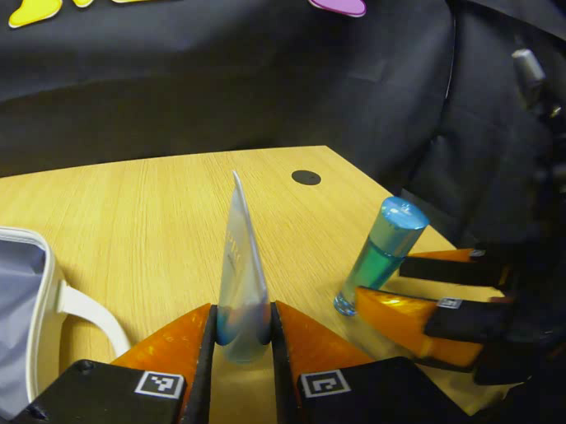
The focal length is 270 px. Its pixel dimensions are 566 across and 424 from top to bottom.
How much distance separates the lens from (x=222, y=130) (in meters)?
0.431

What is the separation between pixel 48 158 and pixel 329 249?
1.626 ft

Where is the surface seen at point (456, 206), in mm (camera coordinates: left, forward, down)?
(-452, 573, -7)

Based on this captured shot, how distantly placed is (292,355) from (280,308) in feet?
0.154

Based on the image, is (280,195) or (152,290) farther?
(280,195)

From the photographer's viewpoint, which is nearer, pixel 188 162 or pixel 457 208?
pixel 188 162

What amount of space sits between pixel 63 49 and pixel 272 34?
34.7cm

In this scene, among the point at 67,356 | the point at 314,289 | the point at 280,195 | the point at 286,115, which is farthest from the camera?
the point at 286,115

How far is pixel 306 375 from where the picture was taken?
7.1cm

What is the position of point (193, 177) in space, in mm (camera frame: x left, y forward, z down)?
(139, 385, -60)

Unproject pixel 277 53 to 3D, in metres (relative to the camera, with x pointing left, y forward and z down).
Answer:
(0.001, 0.367, -0.302)

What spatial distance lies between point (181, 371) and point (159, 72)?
0.422 m

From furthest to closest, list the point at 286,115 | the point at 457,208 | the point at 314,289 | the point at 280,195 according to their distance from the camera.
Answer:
the point at 457,208
the point at 286,115
the point at 280,195
the point at 314,289

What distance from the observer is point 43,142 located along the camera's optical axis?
0.965 feet

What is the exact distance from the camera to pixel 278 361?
0.296ft

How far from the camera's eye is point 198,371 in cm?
7.4

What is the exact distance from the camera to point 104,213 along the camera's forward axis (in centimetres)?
28.5

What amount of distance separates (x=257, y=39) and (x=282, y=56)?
0.056 meters

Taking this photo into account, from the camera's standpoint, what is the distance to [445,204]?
57.4 cm

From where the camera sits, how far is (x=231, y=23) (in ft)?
0.990

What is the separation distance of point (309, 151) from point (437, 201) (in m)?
0.355

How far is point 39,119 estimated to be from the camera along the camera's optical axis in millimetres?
264

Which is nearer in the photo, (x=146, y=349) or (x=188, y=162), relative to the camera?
(x=146, y=349)
